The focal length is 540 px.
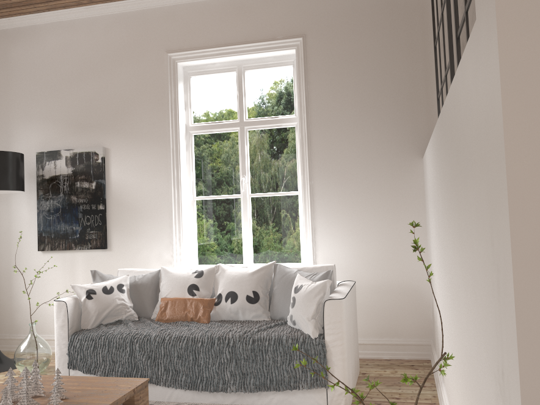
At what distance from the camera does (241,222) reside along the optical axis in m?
4.74

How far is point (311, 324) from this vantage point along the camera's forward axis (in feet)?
10.6

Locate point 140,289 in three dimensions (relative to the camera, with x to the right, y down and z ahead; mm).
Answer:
(-945, 631, 3961)

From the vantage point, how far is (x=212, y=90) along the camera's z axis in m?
4.83

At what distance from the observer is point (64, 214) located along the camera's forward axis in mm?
4883

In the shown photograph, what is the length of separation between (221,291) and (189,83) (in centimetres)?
205

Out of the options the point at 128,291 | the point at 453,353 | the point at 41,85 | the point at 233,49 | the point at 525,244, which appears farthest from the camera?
the point at 41,85

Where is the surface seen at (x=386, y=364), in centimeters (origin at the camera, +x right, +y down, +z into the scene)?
(87, 120, 406)

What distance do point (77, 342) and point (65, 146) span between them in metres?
2.07

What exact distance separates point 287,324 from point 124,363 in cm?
106

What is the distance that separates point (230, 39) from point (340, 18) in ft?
3.08

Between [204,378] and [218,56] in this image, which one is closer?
[204,378]

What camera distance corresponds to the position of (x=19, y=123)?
16.6ft

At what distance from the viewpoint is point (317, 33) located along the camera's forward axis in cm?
440

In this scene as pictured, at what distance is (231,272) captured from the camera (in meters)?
3.86

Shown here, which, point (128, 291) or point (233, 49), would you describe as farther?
point (233, 49)

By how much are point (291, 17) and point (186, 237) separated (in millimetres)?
2078

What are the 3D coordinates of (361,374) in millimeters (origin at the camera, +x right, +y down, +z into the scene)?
(642, 1206, 3838)

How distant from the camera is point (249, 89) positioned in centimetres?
475

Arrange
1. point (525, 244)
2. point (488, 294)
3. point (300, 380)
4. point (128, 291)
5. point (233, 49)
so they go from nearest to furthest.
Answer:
point (525, 244) < point (488, 294) < point (300, 380) < point (128, 291) < point (233, 49)

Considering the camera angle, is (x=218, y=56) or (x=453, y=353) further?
(x=218, y=56)

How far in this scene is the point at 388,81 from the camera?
4.26 metres

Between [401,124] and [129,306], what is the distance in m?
2.45
